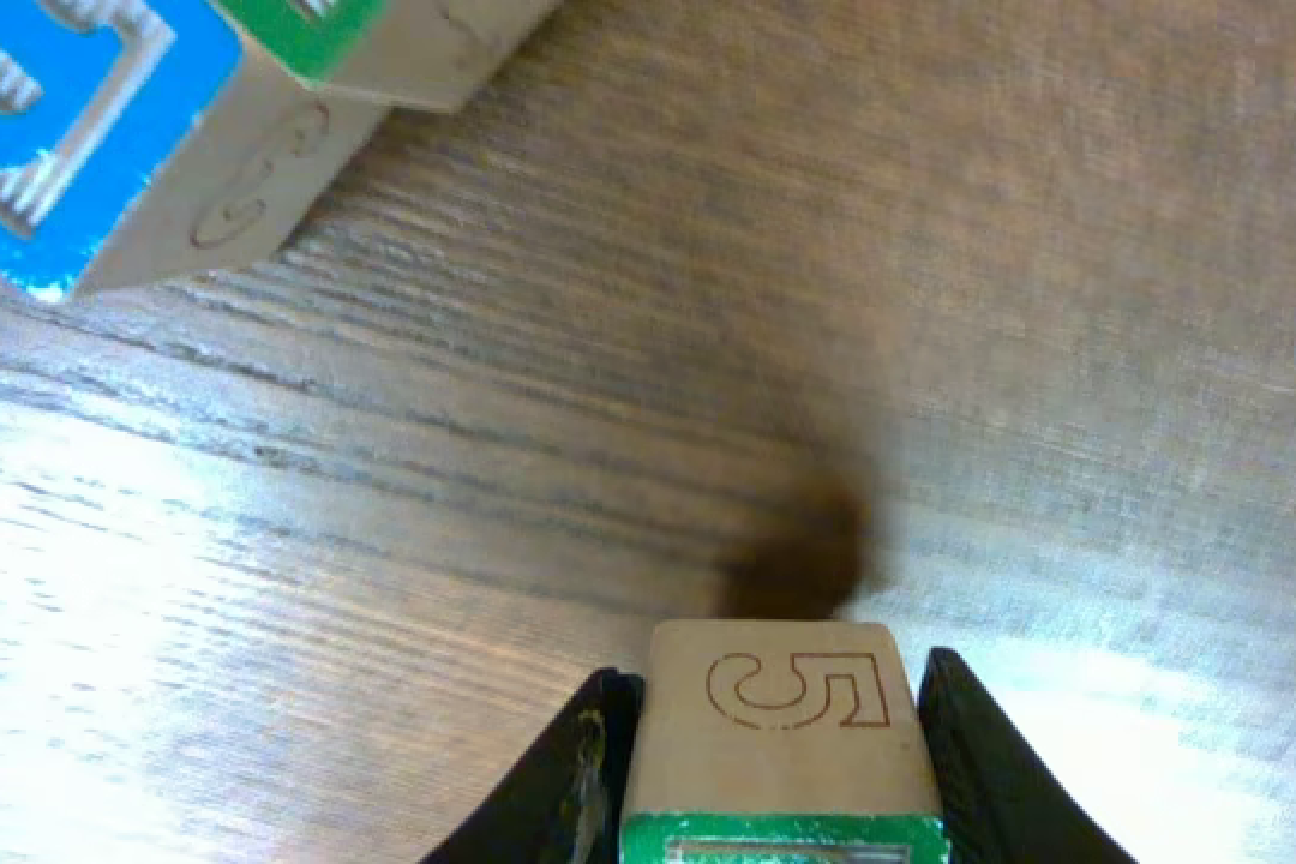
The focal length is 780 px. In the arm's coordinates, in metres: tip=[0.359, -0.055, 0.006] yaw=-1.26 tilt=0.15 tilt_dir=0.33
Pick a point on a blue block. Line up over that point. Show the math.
Blue block: at (44, 248)
Spot straight below the gripper: (751, 640)
Offset right in the image: about -0.058 m
Offset up in the image: about 0.056 m
Image right, in the arm's axes = (cos(yaw), sin(yaw)) = (cos(-1.26), sin(-1.26)) = (0.306, -0.952)
Image up, in the arm's axes = (-sin(yaw), cos(yaw)) = (0.952, 0.306)
Move = offset right * image right + offset up * image up = -0.058 * (0.306, -0.952) + 0.056 * (0.952, 0.306) = (0.036, 0.072) m
Goal = tip + move = (0.359, -0.055) + (0.036, 0.072) = (0.395, 0.017) m
Distance to move = sqrt(0.036^2 + 0.072^2) = 0.080 m
Lined up to begin with (within 0.02 m)? 0.080 >= 0.02, so no
